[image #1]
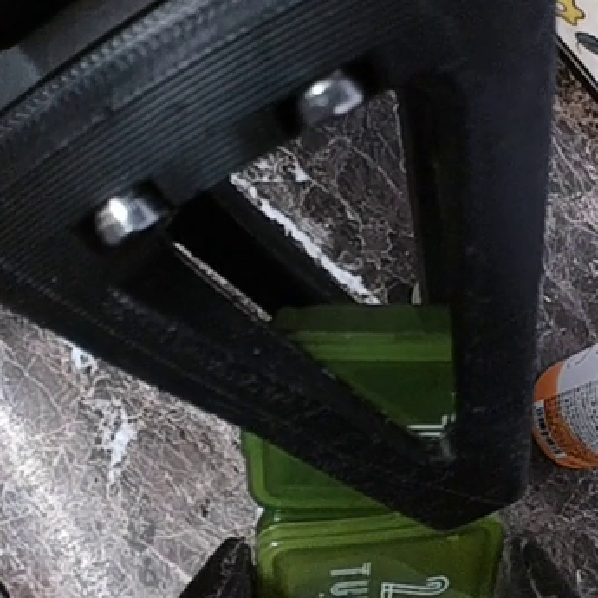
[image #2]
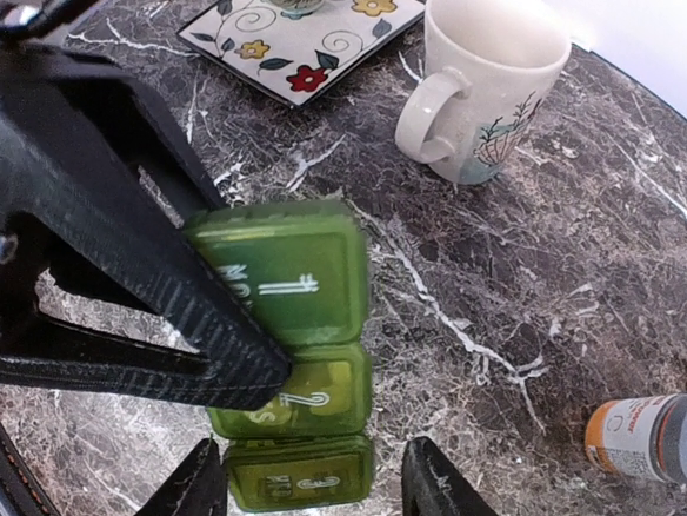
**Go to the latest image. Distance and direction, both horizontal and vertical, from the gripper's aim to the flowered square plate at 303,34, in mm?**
left: 13 / up: 129

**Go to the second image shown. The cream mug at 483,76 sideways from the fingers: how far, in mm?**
right: 91

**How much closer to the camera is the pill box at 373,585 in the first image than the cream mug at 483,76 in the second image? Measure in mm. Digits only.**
103

